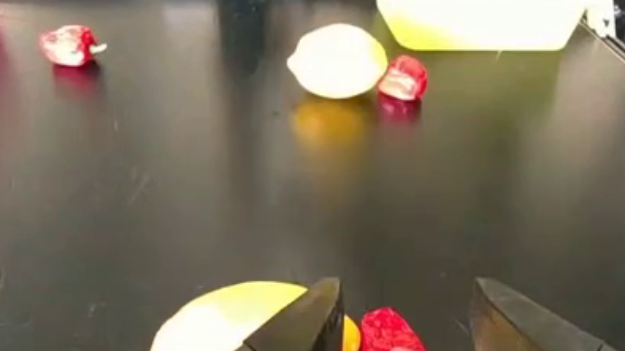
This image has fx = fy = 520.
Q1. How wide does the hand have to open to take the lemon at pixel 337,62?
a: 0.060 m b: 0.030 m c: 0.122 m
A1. a

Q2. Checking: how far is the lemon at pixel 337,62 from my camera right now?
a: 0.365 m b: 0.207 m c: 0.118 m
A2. a

